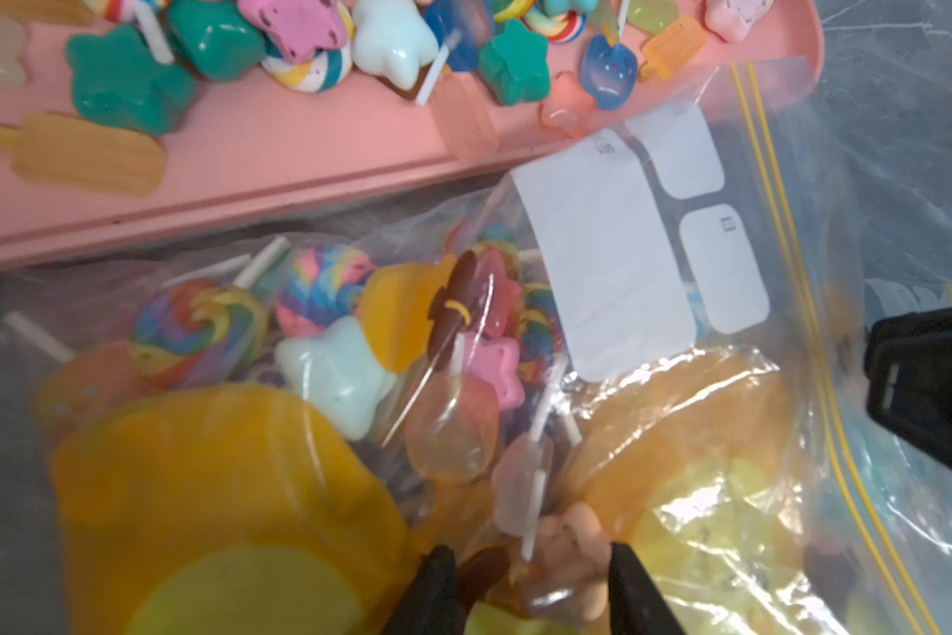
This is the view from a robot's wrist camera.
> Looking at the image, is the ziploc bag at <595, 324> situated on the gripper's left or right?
right
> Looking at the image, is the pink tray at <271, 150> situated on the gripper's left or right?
left
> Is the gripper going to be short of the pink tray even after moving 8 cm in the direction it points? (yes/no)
No
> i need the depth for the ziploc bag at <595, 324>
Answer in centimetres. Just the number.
9.3
